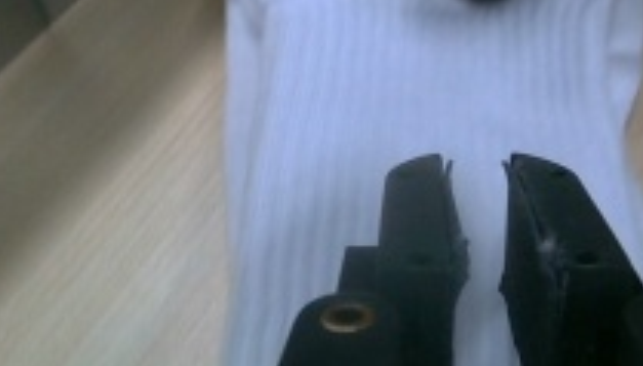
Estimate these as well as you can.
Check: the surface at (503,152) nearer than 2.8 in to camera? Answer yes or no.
no
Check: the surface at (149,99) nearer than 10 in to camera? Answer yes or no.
yes
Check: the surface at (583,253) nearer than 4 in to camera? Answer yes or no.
yes
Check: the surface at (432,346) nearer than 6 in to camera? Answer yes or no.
yes
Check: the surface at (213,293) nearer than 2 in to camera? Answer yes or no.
no
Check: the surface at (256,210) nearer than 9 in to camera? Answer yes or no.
yes
